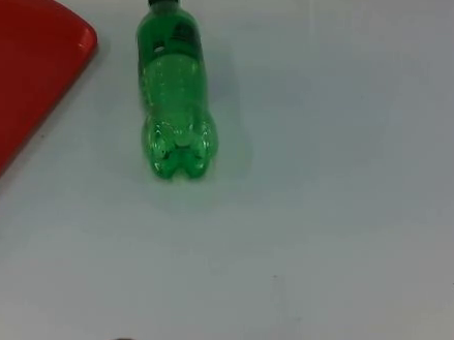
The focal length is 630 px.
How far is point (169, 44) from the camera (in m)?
0.533
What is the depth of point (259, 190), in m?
0.502
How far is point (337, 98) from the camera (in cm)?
57.0
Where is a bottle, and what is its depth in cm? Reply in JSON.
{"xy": [178, 129], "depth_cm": 47.8}
